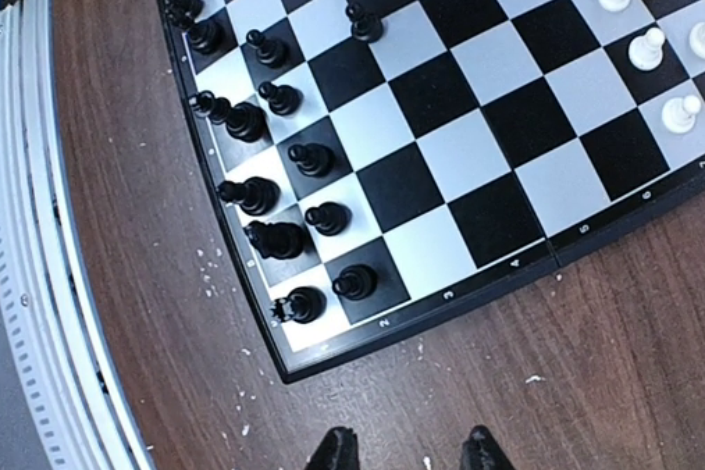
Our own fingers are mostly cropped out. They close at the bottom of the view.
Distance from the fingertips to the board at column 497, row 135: 14cm.
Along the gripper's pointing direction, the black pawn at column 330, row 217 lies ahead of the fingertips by 12cm.
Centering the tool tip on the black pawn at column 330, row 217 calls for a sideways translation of 3cm left.
